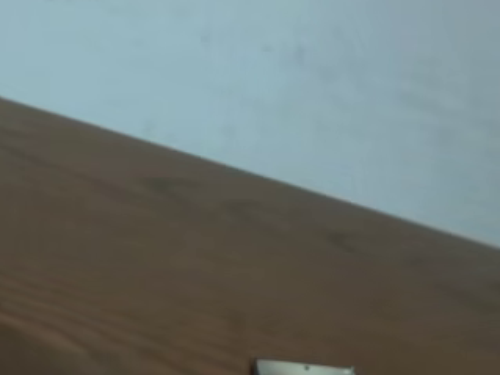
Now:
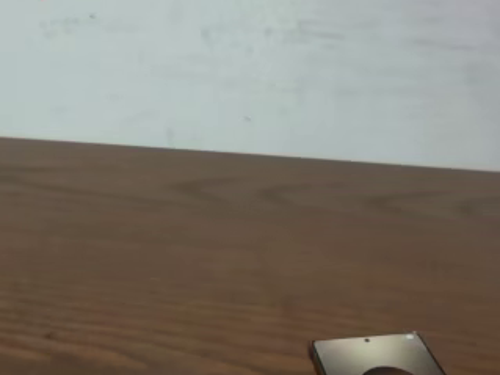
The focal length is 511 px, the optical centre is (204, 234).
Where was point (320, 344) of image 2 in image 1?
[262, 363]
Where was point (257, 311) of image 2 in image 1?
[206, 320]
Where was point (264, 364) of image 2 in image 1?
[204, 373]
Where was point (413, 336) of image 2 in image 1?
[350, 372]
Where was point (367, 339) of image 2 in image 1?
[307, 367]
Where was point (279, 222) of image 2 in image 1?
[241, 237]
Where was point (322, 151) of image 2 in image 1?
[292, 177]
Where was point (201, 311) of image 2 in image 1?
[151, 309]
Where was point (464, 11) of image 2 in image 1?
[450, 77]
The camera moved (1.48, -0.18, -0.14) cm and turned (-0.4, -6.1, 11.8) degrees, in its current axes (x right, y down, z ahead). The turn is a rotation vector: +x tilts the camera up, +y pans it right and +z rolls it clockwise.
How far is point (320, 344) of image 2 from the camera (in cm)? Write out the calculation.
In image 1: (262, 363)
Lens distortion: small
Without the rotation = (262, 363) rotated by (0.4, 6.1, -11.8) degrees = (343, 341)
Parallax in x = 343 - 320 = 23 px
Pixels from centre = 343 - 204 = 139 px
Depth = (focal length × move right - pixels from centre × move ahead) / parallax = (511 × 1.48 - 139 × (-0.14)) / 23 = (756.28 - (-19.46)) / 23 = 775.74 / 23 = 33.7 cm
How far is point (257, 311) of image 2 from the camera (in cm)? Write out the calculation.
In image 1: (206, 320)
Lens distortion: small
Without the rotation = (206, 320) rotated by (0.4, 6.1, -11.8) degrees = (278, 309)
Parallax in x = 278 - 257 = 21 px
Pixels from centre = 278 - 204 = 74 px
Depth = (focal length × move right - pixels from centre × move ahead) / parallax = (511 × 1.48 - 74 × (-0.14)) / 21 = (756.28 - (-10.36)) / 21 = 766.64 / 21 = 36.5 cm
